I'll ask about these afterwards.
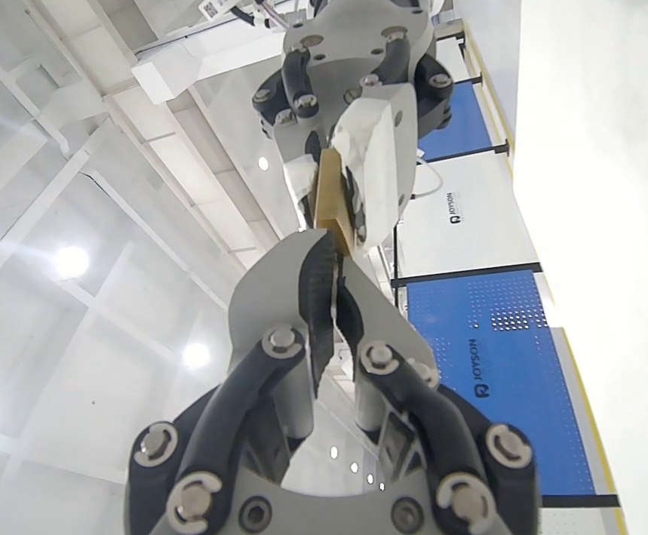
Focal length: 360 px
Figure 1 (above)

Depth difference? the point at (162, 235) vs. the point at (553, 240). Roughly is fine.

Around 294 cm.

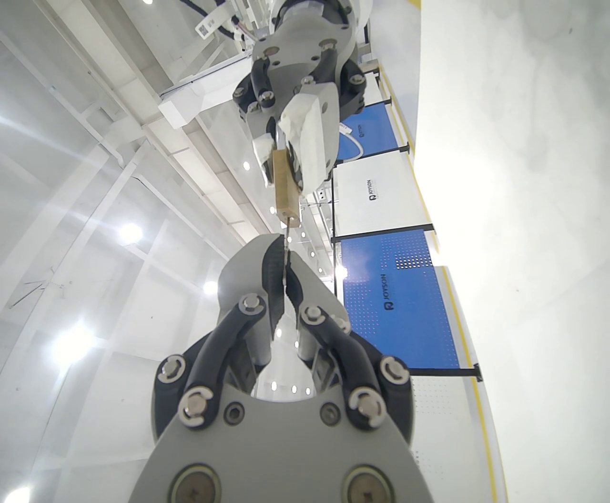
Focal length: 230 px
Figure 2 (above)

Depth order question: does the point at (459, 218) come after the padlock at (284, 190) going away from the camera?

Yep.

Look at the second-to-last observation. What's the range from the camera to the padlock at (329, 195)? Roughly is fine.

Around 13 cm.

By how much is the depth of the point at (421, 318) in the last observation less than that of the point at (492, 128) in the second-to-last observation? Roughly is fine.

151 cm.

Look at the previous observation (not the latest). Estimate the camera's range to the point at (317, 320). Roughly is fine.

Around 11 cm.

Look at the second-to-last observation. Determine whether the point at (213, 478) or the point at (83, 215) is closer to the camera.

The point at (213, 478).

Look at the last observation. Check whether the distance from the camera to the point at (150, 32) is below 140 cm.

Nope.

